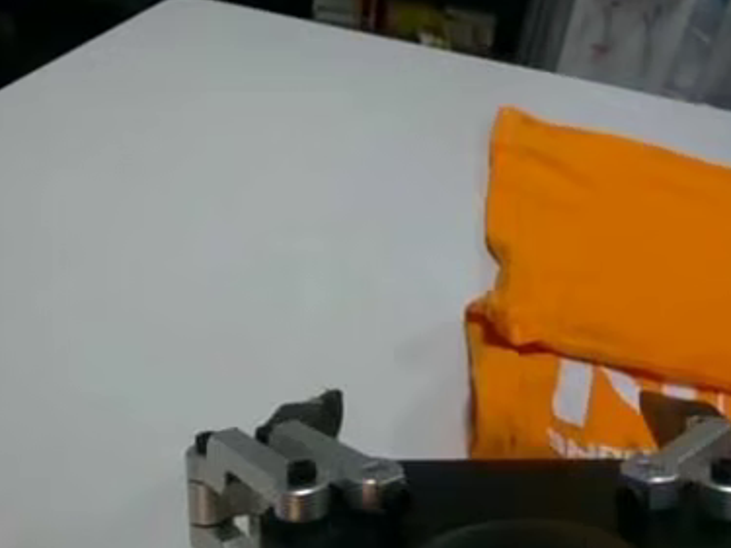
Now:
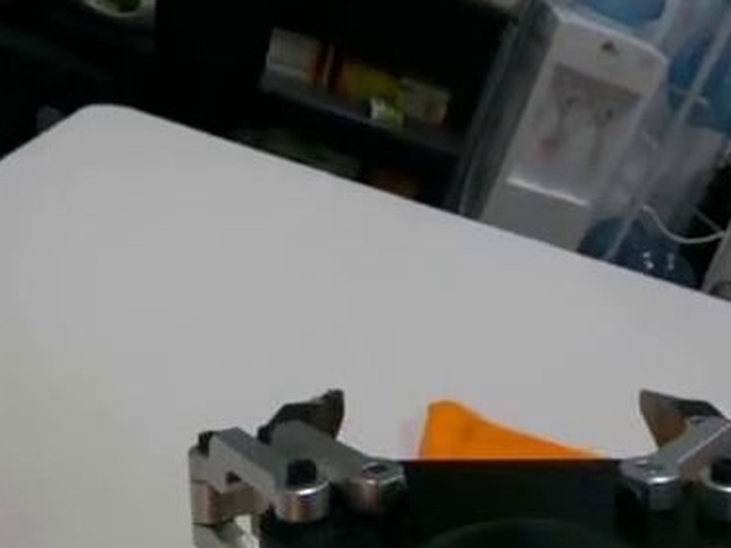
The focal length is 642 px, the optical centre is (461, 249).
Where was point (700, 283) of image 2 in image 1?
out of view
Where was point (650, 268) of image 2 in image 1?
hidden
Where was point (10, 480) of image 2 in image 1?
[165, 207]
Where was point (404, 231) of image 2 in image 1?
[461, 74]
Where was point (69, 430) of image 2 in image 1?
[202, 183]
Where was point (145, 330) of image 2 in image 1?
[248, 130]
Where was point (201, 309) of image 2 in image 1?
[292, 118]
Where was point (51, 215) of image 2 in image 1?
[157, 64]
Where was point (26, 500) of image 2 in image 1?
[179, 218]
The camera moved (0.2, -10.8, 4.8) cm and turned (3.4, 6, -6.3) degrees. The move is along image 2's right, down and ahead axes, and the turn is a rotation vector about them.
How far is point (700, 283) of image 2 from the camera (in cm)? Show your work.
In image 1: out of view, so can't triangulate
Estimated depth ≈ 191.6 cm
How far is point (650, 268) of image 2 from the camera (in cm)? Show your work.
In image 1: hidden, so can't triangulate
Estimated depth ≈ 186.0 cm
